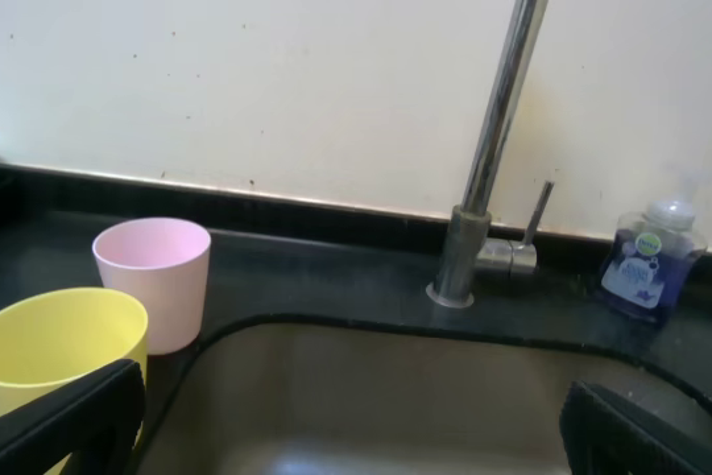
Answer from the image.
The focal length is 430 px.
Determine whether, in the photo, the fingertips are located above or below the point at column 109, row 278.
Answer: The fingertips appear below the point at column 109, row 278 in the photo.
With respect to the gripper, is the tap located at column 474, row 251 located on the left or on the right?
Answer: Right!
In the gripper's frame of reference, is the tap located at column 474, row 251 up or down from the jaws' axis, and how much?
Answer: Move the gripper 13.0 centimeters down.
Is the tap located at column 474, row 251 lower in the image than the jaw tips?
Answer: No.
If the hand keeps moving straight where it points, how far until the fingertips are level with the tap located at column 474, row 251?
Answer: 28.7 centimeters along the approach axis.
